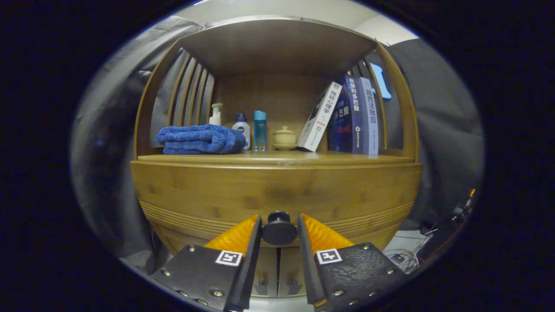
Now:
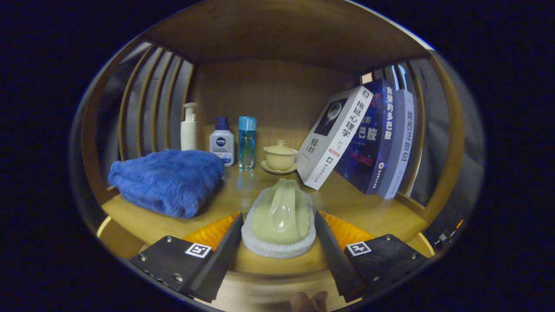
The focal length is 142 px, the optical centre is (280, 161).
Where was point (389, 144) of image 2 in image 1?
[359, 114]
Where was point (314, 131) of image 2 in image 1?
[309, 119]
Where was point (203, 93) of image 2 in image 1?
[223, 99]
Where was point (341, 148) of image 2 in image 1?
[325, 120]
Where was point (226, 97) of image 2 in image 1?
[241, 101]
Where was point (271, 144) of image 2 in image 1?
[278, 129]
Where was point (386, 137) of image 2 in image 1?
[355, 109]
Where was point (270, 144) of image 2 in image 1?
[277, 130]
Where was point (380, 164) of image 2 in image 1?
[357, 128]
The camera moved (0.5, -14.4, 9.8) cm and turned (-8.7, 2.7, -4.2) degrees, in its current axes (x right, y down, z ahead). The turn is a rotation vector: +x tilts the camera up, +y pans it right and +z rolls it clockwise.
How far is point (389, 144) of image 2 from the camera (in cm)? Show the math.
In image 1: (359, 114)
Lens distortion: too large to triangulate
Depth by eye: about 21.3 cm
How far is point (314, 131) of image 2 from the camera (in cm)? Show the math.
In image 1: (309, 119)
Lens distortion: too large to triangulate
Depth by eye: about 36.6 cm
